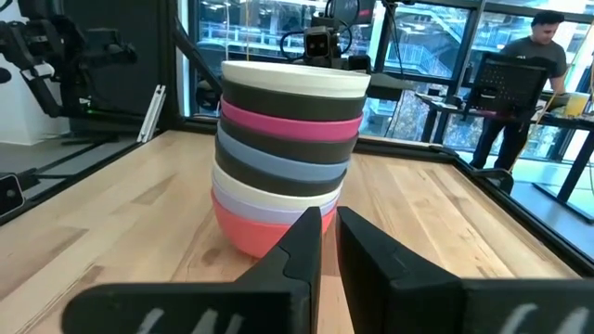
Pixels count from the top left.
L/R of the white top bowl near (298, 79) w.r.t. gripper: left
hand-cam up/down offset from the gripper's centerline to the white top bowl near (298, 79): 37 mm up
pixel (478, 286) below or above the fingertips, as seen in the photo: below
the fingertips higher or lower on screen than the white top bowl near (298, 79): lower
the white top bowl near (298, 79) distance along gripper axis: 156 mm
